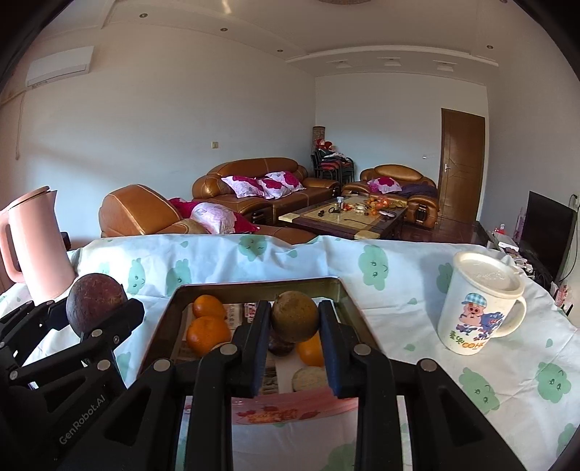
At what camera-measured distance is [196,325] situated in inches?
7.76

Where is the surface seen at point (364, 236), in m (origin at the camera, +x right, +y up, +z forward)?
(0.466, 0.083, 1.382)

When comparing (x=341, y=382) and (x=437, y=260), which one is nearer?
(x=341, y=382)

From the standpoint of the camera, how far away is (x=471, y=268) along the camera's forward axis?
187mm

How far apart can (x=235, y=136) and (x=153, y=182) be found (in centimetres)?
136.3

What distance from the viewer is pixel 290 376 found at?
0.185 m

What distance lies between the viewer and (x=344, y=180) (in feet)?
12.943

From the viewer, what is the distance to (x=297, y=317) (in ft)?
0.343

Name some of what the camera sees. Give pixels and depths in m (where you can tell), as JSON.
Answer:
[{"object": "pale cut disc", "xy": [310, 379], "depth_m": 0.152}, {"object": "lidded cartoon mug", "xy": [479, 308], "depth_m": 0.155}, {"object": "thin white tablecloth", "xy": [399, 286], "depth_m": 0.280}, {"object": "smooth pink kettle", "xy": [36, 246]}, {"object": "dull olive-brown fruit", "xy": [295, 315], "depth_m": 0.105}]

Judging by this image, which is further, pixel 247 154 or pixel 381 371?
pixel 247 154

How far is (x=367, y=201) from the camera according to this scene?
2.050 m

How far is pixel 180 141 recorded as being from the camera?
2166 mm

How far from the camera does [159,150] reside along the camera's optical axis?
1989mm

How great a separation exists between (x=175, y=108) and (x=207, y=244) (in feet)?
8.601

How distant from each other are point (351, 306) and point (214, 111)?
3.064 metres

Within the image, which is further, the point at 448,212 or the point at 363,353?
the point at 448,212

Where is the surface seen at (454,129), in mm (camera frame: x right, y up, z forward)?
(2960, 2203, 2809)

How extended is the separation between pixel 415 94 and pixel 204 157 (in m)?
3.867
